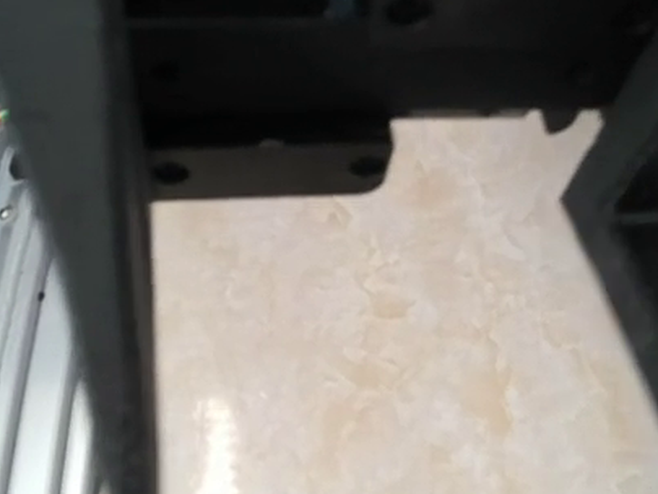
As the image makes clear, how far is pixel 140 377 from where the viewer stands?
10.6 centimetres

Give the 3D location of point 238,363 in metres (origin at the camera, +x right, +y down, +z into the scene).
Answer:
(-0.043, 0.056, 0.395)

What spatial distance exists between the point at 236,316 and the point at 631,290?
280mm

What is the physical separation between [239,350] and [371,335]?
0.06m

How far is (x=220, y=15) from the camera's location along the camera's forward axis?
0.462 ft

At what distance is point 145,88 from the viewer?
0.488 ft

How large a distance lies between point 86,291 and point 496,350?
29.0cm

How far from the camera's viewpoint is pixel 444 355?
1.233ft

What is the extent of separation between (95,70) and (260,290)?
0.31 meters

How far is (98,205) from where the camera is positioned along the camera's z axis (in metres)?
0.11

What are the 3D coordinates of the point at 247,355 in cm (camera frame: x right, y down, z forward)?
(-3.9, 5.2, 39.6)

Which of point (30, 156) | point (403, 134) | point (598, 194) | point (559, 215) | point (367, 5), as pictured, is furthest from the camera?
point (403, 134)

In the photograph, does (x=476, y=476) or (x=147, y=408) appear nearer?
(x=147, y=408)

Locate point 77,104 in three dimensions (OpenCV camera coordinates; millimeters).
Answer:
(-34, -19, 109)

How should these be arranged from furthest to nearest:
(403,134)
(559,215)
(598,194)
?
1. (403,134)
2. (559,215)
3. (598,194)

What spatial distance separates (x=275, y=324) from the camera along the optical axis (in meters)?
0.40

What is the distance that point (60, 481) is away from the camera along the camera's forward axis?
0.38 m

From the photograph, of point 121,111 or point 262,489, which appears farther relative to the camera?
point 262,489

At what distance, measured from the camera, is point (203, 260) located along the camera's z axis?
0.43 meters

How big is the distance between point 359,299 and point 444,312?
0.04 meters

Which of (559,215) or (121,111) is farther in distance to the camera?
(559,215)

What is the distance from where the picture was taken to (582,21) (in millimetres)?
133

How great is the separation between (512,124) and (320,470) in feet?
0.69
